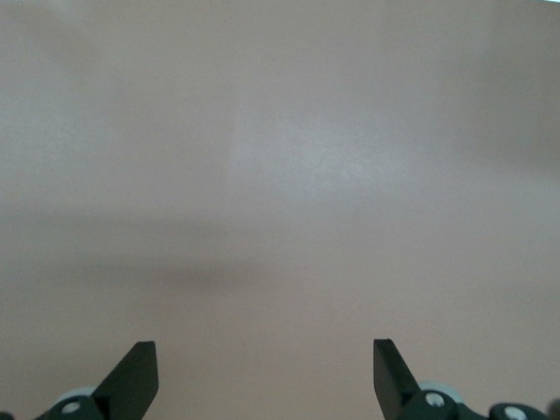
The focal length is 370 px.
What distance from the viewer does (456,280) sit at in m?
0.650

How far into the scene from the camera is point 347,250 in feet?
2.096

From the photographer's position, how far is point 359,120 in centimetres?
62.0

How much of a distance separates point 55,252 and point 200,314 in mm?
263

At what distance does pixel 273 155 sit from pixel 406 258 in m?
0.296

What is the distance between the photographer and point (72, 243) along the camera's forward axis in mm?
621

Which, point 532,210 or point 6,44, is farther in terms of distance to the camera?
point 532,210

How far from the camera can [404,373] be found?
0.117 meters

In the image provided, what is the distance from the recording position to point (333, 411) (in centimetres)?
66.4

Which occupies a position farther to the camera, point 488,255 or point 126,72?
point 488,255

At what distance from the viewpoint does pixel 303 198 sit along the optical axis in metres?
0.628

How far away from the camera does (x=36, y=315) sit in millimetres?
628

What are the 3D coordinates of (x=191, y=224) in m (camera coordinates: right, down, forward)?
(-0.150, 0.025, 0.626)

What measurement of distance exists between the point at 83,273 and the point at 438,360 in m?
0.647

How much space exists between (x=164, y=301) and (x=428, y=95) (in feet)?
1.886

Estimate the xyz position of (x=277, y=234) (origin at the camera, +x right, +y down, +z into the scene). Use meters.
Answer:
(-0.004, 0.042, 0.632)

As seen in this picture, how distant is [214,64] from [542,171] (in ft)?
1.972

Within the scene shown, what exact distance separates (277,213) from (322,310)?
0.621 feet

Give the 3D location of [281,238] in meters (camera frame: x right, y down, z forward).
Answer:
(0.003, 0.048, 0.633)

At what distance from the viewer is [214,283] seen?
25.05 inches
